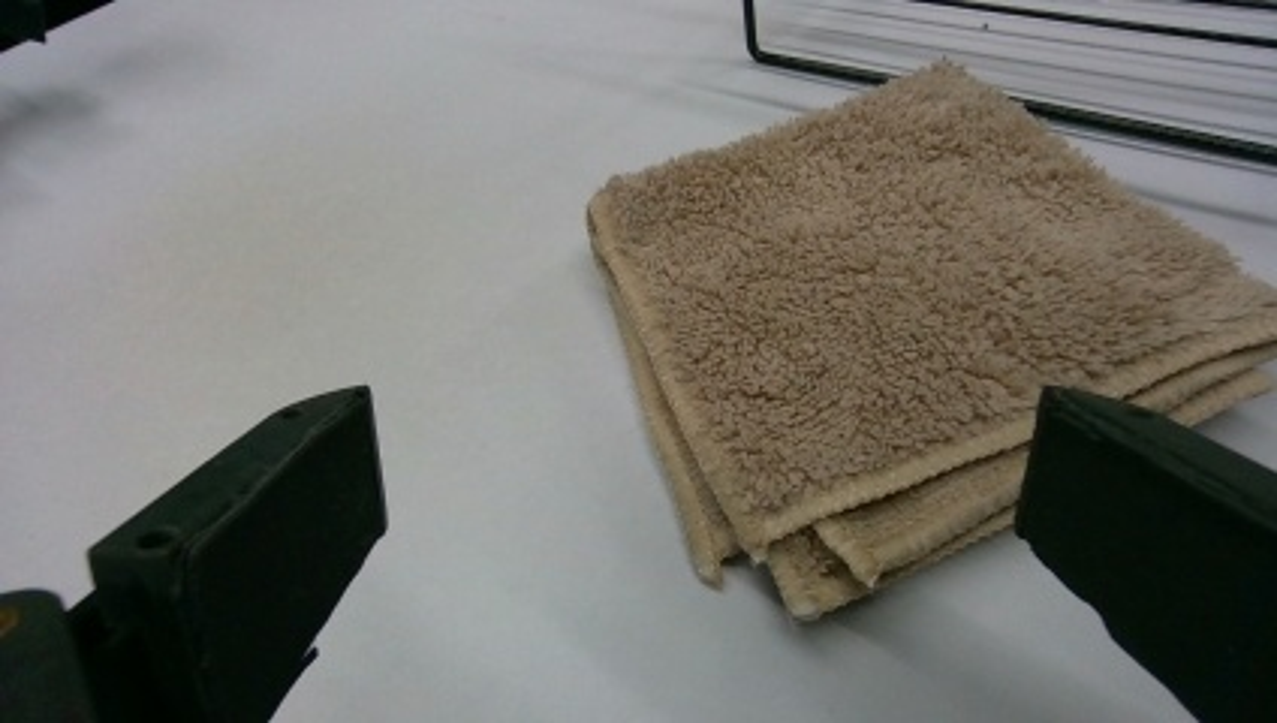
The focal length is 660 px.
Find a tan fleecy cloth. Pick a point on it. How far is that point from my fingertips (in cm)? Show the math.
Where the fingertips would meet: at (689, 399), depth ≈ 11.2 cm
Tan fleecy cloth: at (880, 266), depth ≈ 16.7 cm
Forward = object depth − fingertip depth = 16.7 − 11.2 = 5.5 cm
Right of the fingertips ≈ 5.3 cm
Down from the fingertips ≈ -3.1 cm
Total distance = √(forward² + right² + down²) = √(5.5² + 5.3² + (-3.1)²) = 8.2 cm
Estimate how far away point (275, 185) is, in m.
0.284
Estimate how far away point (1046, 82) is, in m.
0.226
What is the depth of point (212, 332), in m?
0.227
